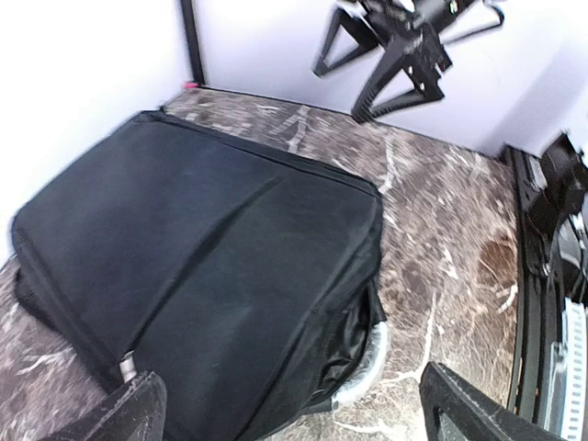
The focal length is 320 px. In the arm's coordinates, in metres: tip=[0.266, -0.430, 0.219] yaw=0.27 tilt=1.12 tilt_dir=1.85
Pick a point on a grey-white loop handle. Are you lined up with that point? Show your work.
Grey-white loop handle: pixel (369, 354)
Where the gripper would land if lowered straight down: (294, 419)
Error right in the image ≈ 0.074 m
Error up in the image ≈ 0.066 m
Image right, in the arm's axes = (cos(yaw), sin(yaw)) = (cos(0.27), sin(0.27)) = (0.964, 0.267)
Image up, in the arm's axes = (-sin(yaw), cos(yaw)) = (-0.267, 0.964)
Move = error right × image right + error up × image up = 0.074 × (0.964, 0.267) + 0.066 × (-0.267, 0.964) = (0.054, 0.083) m
Goal = tip + move = (0.266, -0.430) + (0.054, 0.083) = (0.320, -0.347) m
Length of the move = √(0.054² + 0.083²) = 0.099 m
Lined up (within 0.02 m)? 0.099 ≥ 0.02, so no
